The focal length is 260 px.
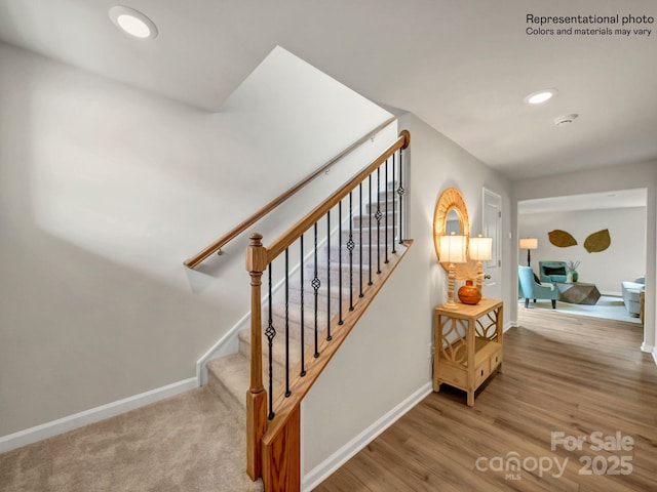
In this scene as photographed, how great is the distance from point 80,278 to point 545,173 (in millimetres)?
5379

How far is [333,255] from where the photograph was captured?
2828 millimetres

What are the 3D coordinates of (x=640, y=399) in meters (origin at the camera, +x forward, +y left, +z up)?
(2.19, -2.61, -1.29)

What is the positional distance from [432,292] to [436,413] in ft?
3.14

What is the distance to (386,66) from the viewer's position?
1.59 m

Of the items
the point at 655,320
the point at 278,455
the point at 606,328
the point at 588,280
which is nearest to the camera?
the point at 278,455

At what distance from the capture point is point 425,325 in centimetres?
230

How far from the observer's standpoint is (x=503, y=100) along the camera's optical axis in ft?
6.41

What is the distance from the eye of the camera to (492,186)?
360 cm

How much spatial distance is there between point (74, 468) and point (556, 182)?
5.71 metres

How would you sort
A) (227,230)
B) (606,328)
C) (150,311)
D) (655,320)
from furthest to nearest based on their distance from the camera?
(606,328)
(655,320)
(227,230)
(150,311)

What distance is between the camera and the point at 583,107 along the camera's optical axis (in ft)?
6.64

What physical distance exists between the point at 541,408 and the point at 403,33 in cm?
281

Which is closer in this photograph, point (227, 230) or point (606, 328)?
point (227, 230)

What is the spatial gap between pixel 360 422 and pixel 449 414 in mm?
800

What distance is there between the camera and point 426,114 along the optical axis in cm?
216

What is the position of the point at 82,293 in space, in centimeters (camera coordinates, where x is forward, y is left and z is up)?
(164, 155, -30)

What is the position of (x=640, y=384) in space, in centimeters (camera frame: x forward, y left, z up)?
(242, -288, -129)

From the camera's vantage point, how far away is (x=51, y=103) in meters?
1.55

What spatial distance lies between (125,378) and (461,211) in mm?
3251

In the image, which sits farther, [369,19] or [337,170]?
[337,170]

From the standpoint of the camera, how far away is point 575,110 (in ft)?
6.81

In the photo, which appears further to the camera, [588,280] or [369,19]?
[588,280]
